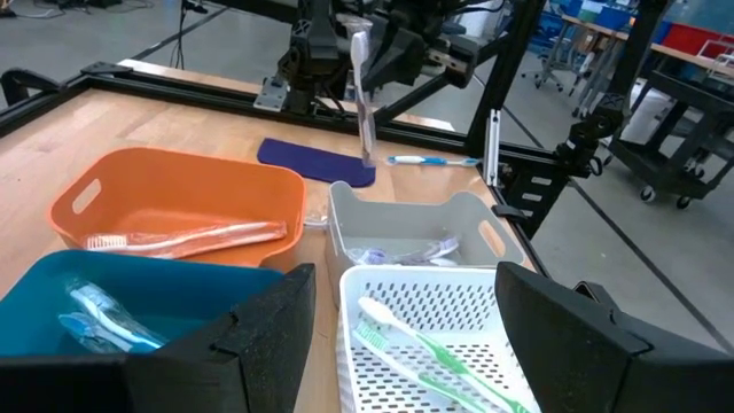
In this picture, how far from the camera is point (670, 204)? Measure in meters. roughly 2.773 meters
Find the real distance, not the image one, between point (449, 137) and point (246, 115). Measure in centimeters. roughly 40.7 centimeters
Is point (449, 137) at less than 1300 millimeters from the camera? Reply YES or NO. YES
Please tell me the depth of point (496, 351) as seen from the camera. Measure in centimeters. roughly 35.3 centimeters
